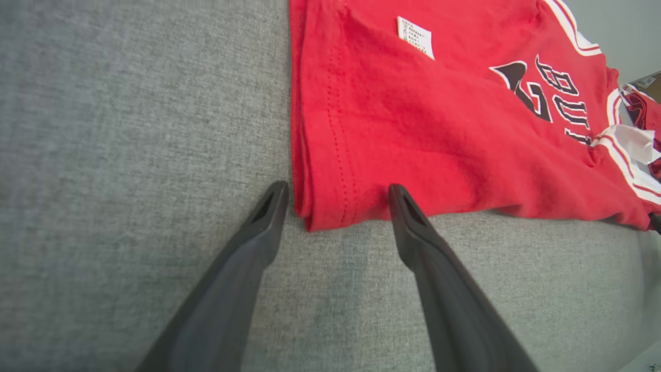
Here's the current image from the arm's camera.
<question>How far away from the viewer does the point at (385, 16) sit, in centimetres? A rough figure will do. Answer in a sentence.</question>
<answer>The point at (385, 16) has a depth from the camera of 14 centimetres.</answer>
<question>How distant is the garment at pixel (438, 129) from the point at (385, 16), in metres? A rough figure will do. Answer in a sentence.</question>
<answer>The segment joining the point at (385, 16) and the garment at pixel (438, 129) has a length of 0.07 metres.</answer>
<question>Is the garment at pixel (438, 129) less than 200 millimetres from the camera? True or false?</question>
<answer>True.</answer>
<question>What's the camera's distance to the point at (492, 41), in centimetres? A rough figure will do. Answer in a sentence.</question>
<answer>Relative to the camera, the point at (492, 41) sits at a depth of 18 centimetres.</answer>
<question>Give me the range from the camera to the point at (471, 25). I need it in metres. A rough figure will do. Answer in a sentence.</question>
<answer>From the lens, the point at (471, 25) is about 0.17 metres away.</answer>
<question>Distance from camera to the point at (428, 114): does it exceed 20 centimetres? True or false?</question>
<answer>False.</answer>
